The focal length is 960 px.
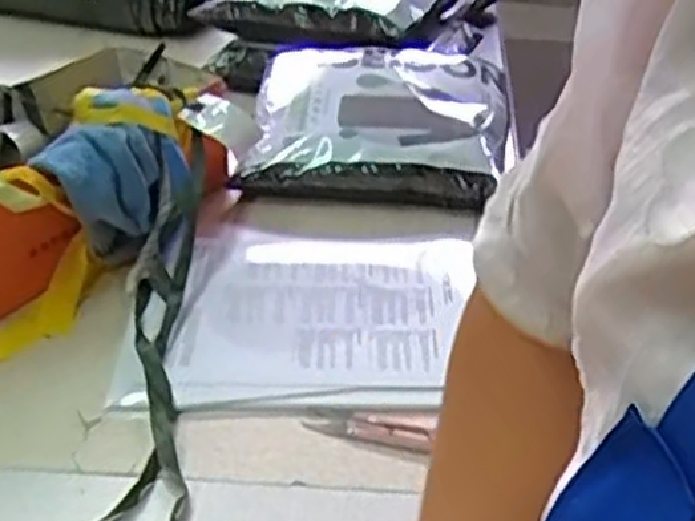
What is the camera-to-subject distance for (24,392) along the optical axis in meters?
0.746

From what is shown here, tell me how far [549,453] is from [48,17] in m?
1.250

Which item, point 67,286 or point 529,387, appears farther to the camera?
point 67,286

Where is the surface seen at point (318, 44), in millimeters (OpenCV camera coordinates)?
(-37, -276, 1232)

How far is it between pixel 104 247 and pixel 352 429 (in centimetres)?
30.1

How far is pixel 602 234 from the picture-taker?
26.5 cm

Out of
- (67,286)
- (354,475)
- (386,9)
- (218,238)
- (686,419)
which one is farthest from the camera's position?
(386,9)

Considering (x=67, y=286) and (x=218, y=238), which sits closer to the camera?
(x=67, y=286)

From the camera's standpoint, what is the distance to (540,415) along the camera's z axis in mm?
423

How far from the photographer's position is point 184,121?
0.927 meters

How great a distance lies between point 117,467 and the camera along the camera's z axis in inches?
26.83

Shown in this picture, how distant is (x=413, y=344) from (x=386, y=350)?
0.024 meters

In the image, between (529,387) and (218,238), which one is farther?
(218,238)

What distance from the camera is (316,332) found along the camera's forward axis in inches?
31.43

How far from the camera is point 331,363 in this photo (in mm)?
769

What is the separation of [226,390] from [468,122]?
492 mm

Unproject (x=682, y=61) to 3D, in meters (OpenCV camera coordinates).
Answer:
(0.094, -0.056, 0.267)

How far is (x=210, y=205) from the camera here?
1002 millimetres

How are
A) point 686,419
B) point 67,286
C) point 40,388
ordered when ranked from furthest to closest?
point 67,286
point 40,388
point 686,419

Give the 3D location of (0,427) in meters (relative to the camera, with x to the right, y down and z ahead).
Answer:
(-0.253, 0.122, 0.713)

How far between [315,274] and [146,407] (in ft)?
0.769

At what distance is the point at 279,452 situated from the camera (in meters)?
0.694

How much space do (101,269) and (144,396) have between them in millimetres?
173
